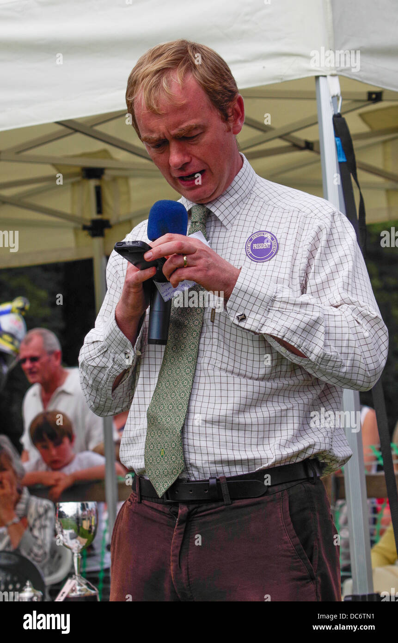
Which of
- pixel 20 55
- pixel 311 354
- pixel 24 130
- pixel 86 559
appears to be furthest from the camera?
pixel 86 559

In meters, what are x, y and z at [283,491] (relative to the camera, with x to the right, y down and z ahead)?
(0.18, 0.36, 1.48)

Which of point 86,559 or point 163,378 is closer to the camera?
point 163,378

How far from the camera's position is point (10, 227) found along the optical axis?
14.6ft

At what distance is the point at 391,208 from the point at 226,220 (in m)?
2.66

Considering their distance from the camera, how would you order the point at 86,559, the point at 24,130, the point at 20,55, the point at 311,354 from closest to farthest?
the point at 311,354
the point at 20,55
the point at 24,130
the point at 86,559

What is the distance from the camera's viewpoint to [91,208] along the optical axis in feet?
14.2

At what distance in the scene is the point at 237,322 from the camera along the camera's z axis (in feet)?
4.78

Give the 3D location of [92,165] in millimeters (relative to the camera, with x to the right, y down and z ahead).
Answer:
(-615, -899, 4047)

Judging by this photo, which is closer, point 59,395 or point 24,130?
point 24,130

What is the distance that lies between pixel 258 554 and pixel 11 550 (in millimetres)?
3967

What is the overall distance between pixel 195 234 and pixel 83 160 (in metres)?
2.68

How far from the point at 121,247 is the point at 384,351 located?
23.8 inches

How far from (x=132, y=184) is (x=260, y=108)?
0.99 m

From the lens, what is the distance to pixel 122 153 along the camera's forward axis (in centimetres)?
415

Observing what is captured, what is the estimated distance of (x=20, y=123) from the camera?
2.27 m

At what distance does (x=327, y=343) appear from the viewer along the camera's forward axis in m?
1.42

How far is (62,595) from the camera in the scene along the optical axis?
92.2 inches

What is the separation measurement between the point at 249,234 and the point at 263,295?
25cm

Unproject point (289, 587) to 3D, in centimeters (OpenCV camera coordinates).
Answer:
(18, 54, 143)

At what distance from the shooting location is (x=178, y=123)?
1531mm

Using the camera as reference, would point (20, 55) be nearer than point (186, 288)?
No

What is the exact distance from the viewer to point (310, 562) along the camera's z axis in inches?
57.8
